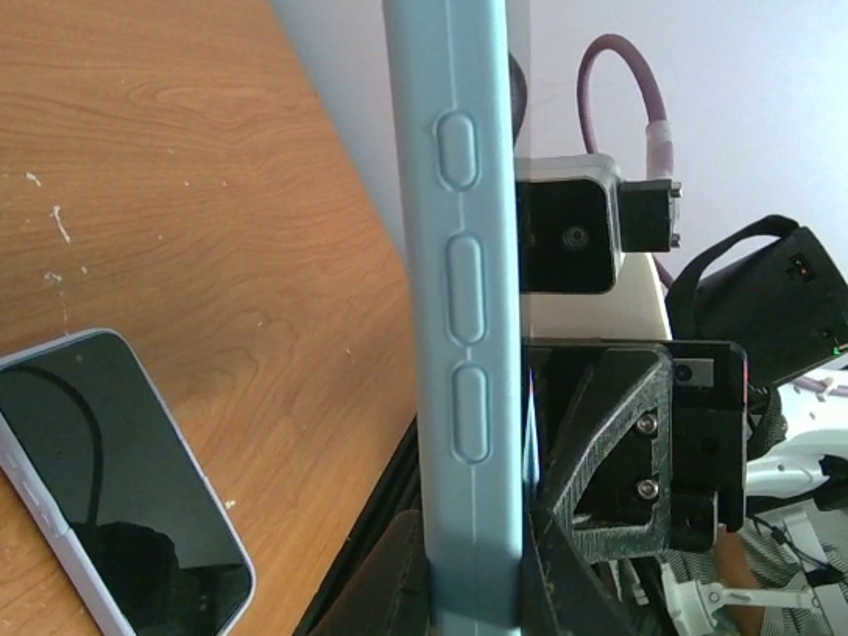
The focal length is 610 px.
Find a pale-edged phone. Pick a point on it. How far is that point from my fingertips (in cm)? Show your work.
Where the fingertips would meet: pixel (472, 546), depth ≈ 9.5 cm
Pale-edged phone: pixel (80, 429), depth ≈ 25.0 cm
Forward = object depth − fingertip depth = 25.0 − 9.5 = 15.5 cm
Right of the fingertips ≈ -16.0 cm
Down from the fingertips ≈ 0.9 cm
Total distance = √(forward² + right² + down²) = √(15.5² + (-16.0)² + 0.9²) = 22.3 cm
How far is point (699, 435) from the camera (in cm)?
21.0
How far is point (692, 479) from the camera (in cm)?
21.1
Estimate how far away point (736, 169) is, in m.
0.673
